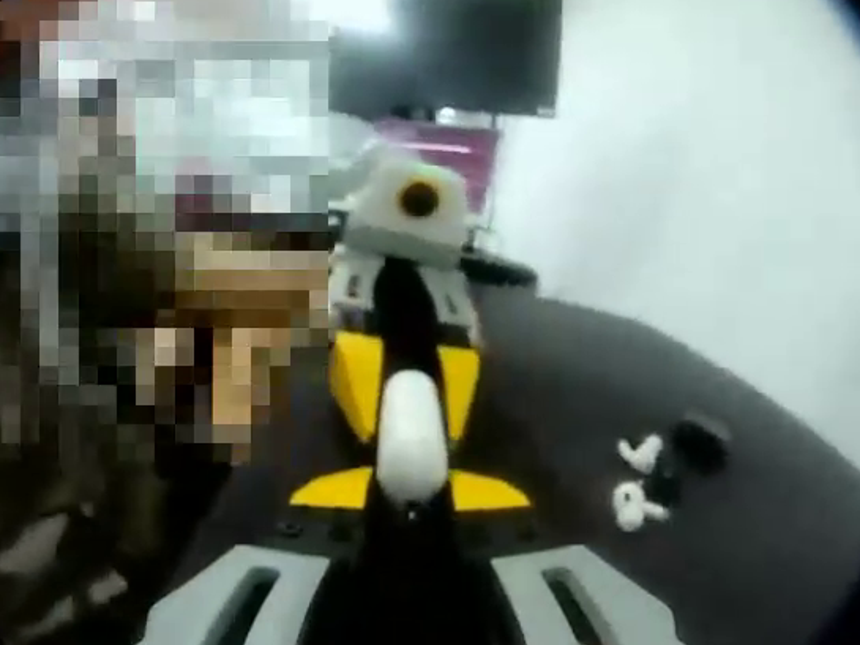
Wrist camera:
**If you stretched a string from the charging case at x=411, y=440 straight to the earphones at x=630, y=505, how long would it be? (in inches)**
approximately 4 inches

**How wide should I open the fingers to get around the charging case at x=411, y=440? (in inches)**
approximately 1 inch

